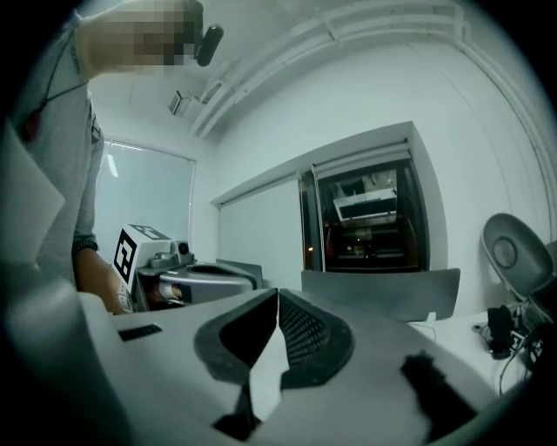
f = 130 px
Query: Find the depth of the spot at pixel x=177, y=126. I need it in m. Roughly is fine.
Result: 1.3 metres
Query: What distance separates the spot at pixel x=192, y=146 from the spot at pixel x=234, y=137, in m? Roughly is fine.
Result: 0.7 metres
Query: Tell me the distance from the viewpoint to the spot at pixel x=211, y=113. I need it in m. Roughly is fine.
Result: 1.3 metres
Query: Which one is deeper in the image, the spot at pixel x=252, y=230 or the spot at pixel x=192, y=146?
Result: The spot at pixel x=192, y=146
